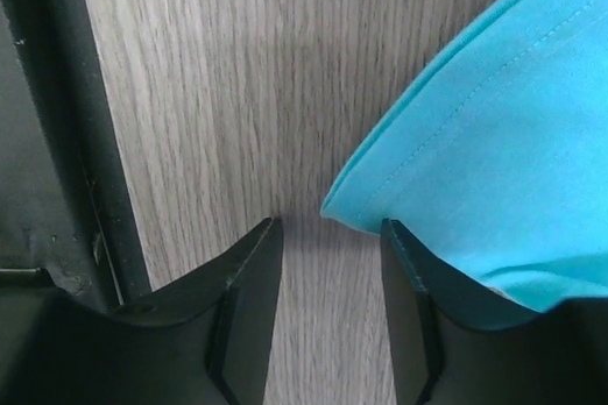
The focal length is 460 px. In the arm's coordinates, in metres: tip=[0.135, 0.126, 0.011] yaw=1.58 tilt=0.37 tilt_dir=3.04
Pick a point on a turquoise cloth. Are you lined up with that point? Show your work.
Turquoise cloth: at (541, 156)
Going straight down, the gripper lands at: (328, 225)
Gap right in the picture ≈ 0.063 m
Gap up in the picture ≈ 0.027 m
Picture right, in the arm's axes = (cos(yaw), sin(yaw)) = (cos(1.58), sin(1.58)) = (-0.009, 1.000)
Picture up, in the arm's axes = (-sin(yaw), cos(yaw)) = (-1.000, -0.009)
Move = gap right · picture right + gap up · picture up = 0.063 · (-0.009, 1.000) + 0.027 · (-1.000, -0.009) = (-0.028, 0.063) m
Goal = tip + move = (0.135, 0.126) + (-0.028, 0.063) = (0.107, 0.189) m
Distance to move = √((-0.028)² + 0.063²) = 0.069 m
Lined up (within 0.02 m)? 0.069 ≥ 0.02, so no
